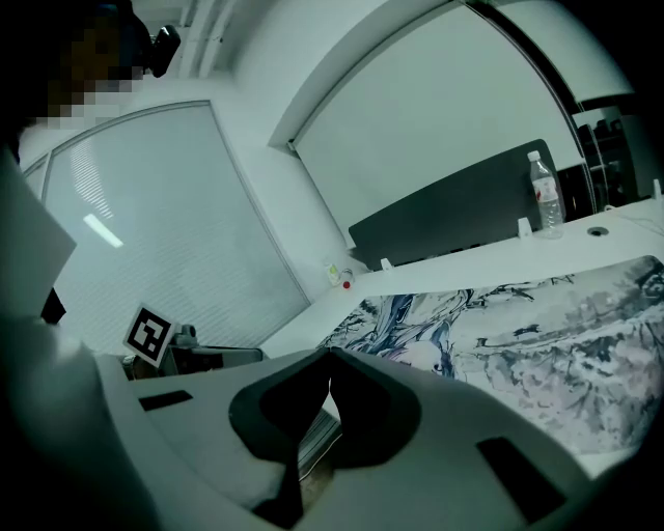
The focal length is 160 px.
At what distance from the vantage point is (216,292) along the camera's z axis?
0.586 metres

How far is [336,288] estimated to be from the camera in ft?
2.697

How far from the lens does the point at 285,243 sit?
79.2 cm

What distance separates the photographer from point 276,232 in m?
0.771

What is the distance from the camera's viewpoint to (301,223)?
869mm

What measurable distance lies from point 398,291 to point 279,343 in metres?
0.456

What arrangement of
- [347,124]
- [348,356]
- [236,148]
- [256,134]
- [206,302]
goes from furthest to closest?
1. [256,134]
2. [236,148]
3. [347,124]
4. [206,302]
5. [348,356]

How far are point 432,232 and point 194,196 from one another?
1.039m

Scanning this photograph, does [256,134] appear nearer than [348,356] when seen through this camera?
No

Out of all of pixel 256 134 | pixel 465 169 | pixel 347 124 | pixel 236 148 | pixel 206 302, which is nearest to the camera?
pixel 465 169

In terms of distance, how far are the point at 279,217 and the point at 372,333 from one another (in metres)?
0.729

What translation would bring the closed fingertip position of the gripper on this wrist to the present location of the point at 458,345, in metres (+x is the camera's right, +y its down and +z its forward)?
(0.206, 0.068, 0.088)

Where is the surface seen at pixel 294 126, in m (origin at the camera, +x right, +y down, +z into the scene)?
(-0.235, -0.891, 0.754)

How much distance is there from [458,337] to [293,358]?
0.268 meters

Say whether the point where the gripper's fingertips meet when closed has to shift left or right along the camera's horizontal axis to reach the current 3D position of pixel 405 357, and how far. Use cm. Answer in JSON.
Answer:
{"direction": "right", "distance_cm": 13.4}

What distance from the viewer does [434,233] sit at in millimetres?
485

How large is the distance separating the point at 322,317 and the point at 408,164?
0.733 meters

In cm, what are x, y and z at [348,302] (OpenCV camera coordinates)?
(6.1, 12.5, 59.0)

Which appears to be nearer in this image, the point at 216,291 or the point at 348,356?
the point at 348,356

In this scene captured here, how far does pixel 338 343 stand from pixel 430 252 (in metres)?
0.454

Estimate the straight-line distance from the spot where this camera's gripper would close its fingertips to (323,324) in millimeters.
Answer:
437

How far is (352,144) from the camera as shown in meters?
0.663

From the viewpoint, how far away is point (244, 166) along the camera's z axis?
0.712m

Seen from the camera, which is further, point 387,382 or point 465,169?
point 465,169

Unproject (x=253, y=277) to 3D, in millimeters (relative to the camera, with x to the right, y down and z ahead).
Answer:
(-372, 37, 698)

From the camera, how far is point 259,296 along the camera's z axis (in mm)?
700

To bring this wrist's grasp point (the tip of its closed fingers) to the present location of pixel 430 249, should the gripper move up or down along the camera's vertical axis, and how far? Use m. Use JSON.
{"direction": "up", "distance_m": 0.128}
